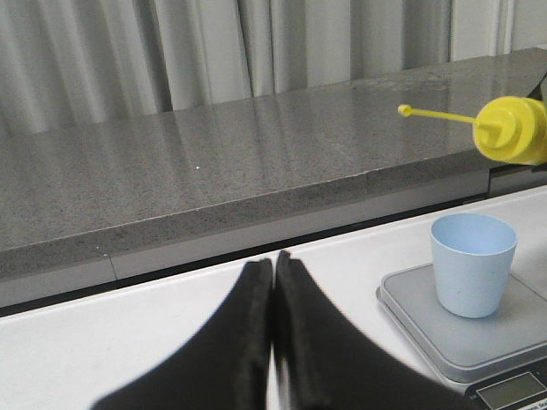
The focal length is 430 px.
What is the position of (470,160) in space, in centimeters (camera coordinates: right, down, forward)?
(29.9, -6.9, 65.9)

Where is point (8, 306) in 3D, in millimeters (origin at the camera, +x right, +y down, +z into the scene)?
(-351, 134, 583)

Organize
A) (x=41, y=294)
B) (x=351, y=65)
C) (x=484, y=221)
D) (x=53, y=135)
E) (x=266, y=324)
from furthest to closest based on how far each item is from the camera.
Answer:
(x=351, y=65)
(x=53, y=135)
(x=41, y=294)
(x=484, y=221)
(x=266, y=324)

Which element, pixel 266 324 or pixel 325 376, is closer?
pixel 325 376

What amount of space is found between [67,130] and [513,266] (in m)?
0.985

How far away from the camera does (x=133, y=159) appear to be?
2.621ft

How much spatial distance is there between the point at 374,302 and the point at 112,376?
0.992ft

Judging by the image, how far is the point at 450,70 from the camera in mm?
1145

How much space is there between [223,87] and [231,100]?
0.039 m

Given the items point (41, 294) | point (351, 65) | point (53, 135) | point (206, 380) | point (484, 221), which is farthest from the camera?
point (351, 65)

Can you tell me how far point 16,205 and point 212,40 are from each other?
0.637m

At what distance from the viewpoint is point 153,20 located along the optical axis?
1.054m

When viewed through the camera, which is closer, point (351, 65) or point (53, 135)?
point (53, 135)

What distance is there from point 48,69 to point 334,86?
0.713 metres

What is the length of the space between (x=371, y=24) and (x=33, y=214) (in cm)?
100.9

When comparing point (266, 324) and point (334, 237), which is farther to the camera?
point (334, 237)

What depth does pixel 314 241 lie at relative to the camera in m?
0.663

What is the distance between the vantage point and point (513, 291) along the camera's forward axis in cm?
45.7

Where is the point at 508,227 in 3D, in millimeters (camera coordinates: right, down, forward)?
(219, 20, 408)

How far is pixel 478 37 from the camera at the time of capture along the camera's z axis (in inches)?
48.87

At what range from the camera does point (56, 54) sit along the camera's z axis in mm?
1018

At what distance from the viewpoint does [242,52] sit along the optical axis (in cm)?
110.9

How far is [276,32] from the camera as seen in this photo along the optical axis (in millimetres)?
1110
